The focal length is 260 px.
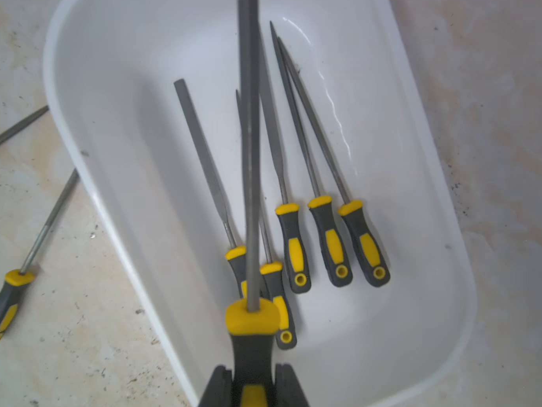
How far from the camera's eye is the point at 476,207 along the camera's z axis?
209 mm

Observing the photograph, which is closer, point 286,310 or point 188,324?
point 188,324

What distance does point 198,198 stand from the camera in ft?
0.616

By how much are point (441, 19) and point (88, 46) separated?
0.224 meters

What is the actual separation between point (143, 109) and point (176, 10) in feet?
0.205

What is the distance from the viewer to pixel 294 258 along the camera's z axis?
18.9cm

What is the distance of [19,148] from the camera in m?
0.184

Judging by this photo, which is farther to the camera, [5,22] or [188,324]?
[5,22]

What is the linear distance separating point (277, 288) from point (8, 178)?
0.704 ft

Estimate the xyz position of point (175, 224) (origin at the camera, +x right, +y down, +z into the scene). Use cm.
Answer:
(-6.4, 1.3, 17.0)

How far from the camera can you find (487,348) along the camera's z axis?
0.716 feet

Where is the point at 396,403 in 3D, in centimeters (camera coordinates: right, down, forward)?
(6.9, 10.4, 14.8)

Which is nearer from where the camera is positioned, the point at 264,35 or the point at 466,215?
the point at 264,35

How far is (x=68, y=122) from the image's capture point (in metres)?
0.124

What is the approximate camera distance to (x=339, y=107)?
0.629 ft

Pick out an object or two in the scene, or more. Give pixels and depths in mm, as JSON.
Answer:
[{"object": "counter", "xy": [535, 92], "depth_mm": 205}, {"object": "storage box", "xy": [453, 256], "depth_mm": 158}]

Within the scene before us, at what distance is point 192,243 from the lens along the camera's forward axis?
17.8cm

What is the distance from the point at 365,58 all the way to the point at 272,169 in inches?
3.55
